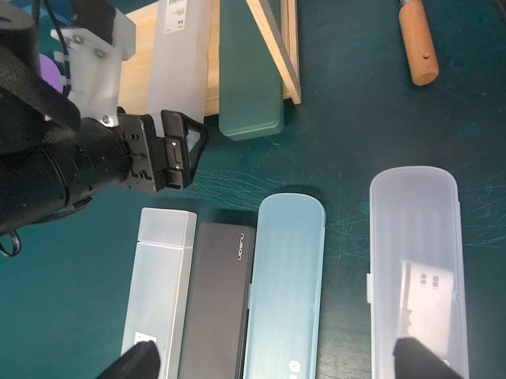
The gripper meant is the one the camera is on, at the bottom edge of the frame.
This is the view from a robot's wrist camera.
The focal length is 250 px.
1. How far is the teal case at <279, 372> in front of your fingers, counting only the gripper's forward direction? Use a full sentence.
The approach depth from the fingertips to the teal case at <279, 372> is about 103 mm.
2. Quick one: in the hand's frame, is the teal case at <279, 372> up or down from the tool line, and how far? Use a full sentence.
In the eye-in-hand camera, the up/down gap between the gripper's aim and the teal case at <279, 372> is 161 mm down.
